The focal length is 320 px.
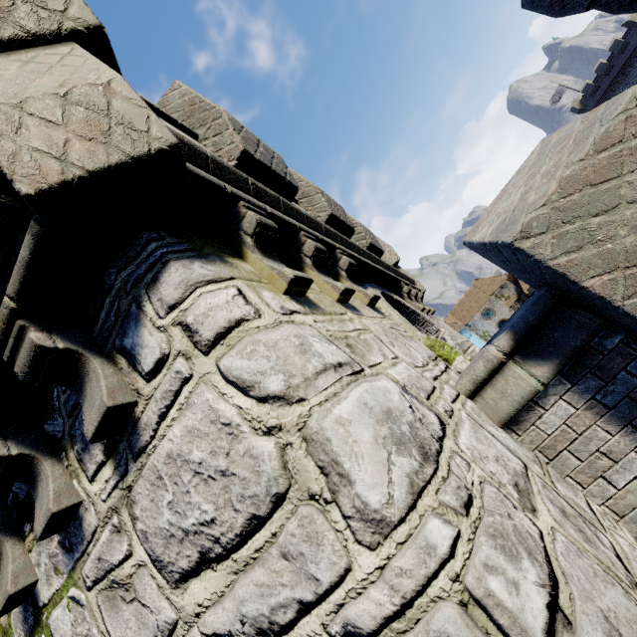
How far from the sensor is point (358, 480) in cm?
143

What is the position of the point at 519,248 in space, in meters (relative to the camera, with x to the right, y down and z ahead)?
(1.60, -0.56, 2.54)

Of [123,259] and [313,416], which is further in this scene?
[123,259]

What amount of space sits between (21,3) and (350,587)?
4067mm

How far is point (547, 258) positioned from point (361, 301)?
7.13ft

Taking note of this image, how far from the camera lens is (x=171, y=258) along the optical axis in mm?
2076

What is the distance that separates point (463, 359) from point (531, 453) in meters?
1.42

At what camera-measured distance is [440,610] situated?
48.4 inches

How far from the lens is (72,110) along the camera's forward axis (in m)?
1.87

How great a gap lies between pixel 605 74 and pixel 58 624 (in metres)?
71.5

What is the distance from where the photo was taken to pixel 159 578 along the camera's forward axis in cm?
190

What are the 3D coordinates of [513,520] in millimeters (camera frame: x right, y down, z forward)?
(961, 996, 1573)

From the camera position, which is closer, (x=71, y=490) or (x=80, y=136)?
(x=80, y=136)

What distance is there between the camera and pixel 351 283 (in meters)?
4.39

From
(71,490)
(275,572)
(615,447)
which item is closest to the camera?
(275,572)

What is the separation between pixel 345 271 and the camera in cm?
438

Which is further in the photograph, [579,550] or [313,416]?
[579,550]

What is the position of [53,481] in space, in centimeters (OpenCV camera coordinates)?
(-189, 116, 227)

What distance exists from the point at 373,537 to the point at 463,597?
0.38 metres

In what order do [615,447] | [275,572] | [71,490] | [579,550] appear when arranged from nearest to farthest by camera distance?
[275,572], [579,550], [71,490], [615,447]

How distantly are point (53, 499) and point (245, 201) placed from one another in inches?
102

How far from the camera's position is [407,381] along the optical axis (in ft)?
8.11

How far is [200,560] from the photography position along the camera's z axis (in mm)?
1745
